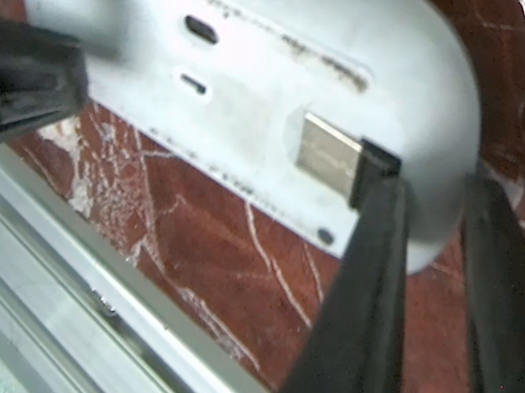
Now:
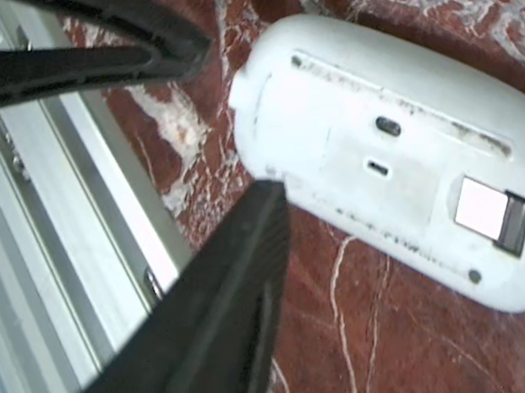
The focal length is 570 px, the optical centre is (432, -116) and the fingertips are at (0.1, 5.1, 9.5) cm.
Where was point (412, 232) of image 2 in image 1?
[243, 170]
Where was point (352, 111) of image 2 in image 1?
[149, 4]
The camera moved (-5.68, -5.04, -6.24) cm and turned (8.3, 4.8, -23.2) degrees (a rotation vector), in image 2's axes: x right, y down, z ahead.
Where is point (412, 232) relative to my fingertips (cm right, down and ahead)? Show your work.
In image 1: (243, 170)
Lens distortion: small
Corrected for the turn = (243, 170) rotated by (-8.3, -4.8, 23.2) degrees = (43, 171)
Parallax in x = 43 - 412 = -369 px
Pixels from centre = 43 - 432 = -389 px
Depth = (focal length × move right - pixels from centre × move ahead) / parallax = (570 × (-5.68) - (-389) × (-6.24)) / (-369) = (-3237.6 - 2427.36) / (-369) = -5664.96 / (-369) = 15.4 cm
Right of the camera ≈ -0.6 cm
Down from the camera ≈ 8.8 cm
From the fingertips = (right, down, depth) - fingertips = (-0.6, 8.8, 15.4) - (0.1, 5.1, 9.5) = (-0.7, 3.7, 5.9) cm
Between the fingers? no
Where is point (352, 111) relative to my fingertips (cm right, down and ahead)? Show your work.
In image 1: (149, 4)
Lens distortion: small
Corrected for the turn = (149, 4) rotated by (-8.3, -4.8, 23.2) degrees = (35, -44)
Parallax in x = 35 - 352 = -317 px
Pixels from centre = 35 - 432 = -397 px
Depth = (focal length × move right - pixels from centre × move ahead) / parallax = (570 × (-5.68) - (-397) × (-6.24)) / (-317) = (-3237.6 - 2477.28) / (-317) = -5714.88 / (-317) = 18.0 cm
Right of the camera ≈ -2.5 cm
Down from the camera ≈ 6.7 cm
From the fingertips = (right, down, depth) - fingertips = (-2.5, 6.7, 18.0) - (0.1, 5.1, 9.5) = (-2.6, 1.6, 8.5) cm
Between the fingers? no
